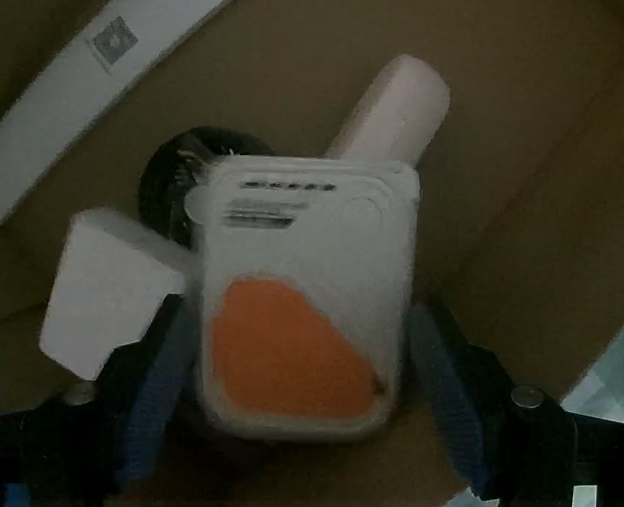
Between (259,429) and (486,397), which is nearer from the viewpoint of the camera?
(486,397)

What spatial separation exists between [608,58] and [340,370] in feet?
0.611

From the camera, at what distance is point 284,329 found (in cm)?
13.0

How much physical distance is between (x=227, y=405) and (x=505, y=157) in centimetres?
14.8

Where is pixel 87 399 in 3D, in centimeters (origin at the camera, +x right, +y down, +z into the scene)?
(-4.1, 2.9, 7.6)

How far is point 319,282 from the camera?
0.422 feet

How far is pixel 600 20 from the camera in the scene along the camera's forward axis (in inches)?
6.61

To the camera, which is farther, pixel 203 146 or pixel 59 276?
pixel 203 146

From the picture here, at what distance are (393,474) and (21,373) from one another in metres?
0.138

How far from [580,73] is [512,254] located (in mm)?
99

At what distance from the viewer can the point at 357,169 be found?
0.127 meters

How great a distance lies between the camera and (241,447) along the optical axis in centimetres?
20.8

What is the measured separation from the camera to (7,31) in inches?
6.06

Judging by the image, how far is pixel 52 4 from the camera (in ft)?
0.539

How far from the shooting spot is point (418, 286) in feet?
0.634

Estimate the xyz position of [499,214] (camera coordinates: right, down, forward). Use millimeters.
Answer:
(81, -15, 186)

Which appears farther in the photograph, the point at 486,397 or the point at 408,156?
the point at 408,156

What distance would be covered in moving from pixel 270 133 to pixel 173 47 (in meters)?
0.059

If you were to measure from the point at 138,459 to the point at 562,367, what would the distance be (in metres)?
0.090

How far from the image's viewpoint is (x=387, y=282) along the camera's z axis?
0.420 ft

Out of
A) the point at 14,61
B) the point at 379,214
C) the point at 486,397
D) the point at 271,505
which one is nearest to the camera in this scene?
the point at 486,397

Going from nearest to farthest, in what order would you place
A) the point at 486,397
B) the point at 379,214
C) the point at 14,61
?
the point at 486,397
the point at 379,214
the point at 14,61

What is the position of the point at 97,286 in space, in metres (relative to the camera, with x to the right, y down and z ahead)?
(-0.072, 0.013, 0.143)
